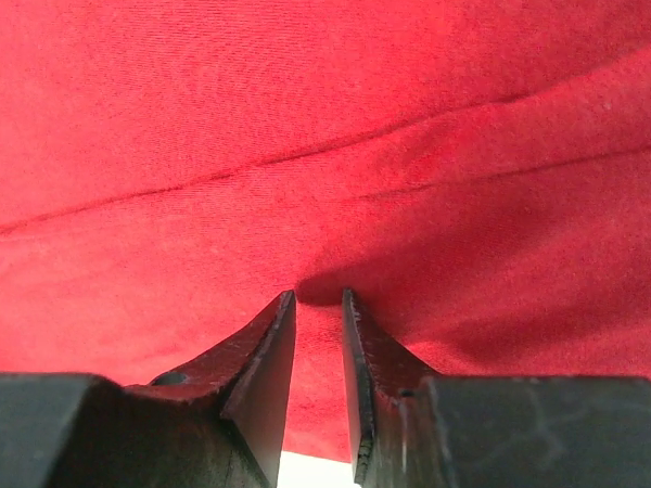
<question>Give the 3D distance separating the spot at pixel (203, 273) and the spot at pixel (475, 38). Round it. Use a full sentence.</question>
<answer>The 3D distance between the spot at pixel (203, 273) and the spot at pixel (475, 38) comes to 13 cm.</answer>
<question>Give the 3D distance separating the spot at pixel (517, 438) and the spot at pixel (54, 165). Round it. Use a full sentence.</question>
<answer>The 3D distance between the spot at pixel (517, 438) and the spot at pixel (54, 165) comes to 20 cm.</answer>
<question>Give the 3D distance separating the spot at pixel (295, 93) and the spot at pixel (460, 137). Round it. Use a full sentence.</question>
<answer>The 3D distance between the spot at pixel (295, 93) and the spot at pixel (460, 137) comes to 5 cm.</answer>
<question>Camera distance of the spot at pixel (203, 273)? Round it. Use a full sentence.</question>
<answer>The distance between the lens and the spot at pixel (203, 273) is 17 cm.</answer>
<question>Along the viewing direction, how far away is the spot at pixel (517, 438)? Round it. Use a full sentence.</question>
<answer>From the viewpoint of this photo, the spot at pixel (517, 438) is 3 cm away.</answer>
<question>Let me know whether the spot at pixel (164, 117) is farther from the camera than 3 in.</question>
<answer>Yes</answer>
